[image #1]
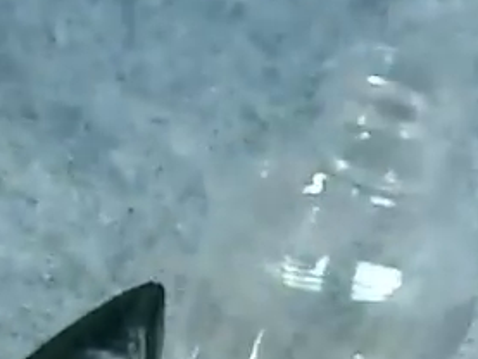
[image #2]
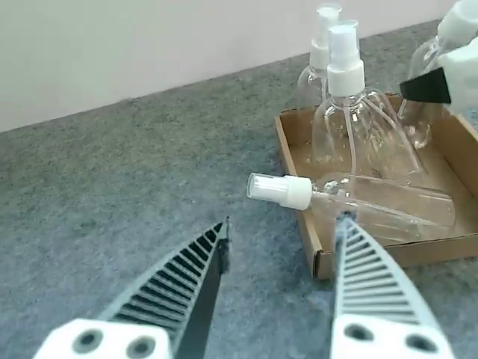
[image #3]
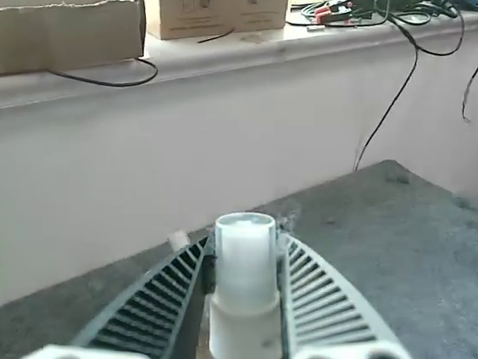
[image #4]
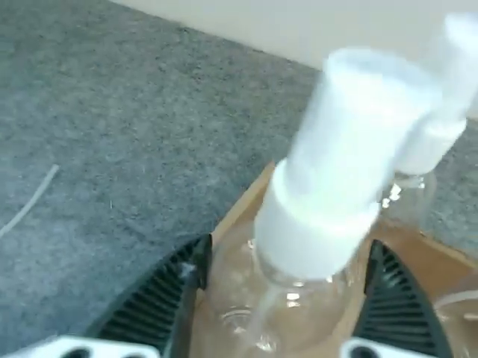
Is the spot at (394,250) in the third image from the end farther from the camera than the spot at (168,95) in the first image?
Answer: Yes
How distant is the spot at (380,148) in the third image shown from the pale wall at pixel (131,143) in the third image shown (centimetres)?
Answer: 49.1 cm
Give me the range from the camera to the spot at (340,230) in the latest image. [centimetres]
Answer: 6.2 cm
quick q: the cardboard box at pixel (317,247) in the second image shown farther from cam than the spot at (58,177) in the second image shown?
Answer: No
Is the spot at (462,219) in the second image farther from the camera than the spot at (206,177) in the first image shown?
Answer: Yes
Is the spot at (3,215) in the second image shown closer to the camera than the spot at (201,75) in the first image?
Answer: No
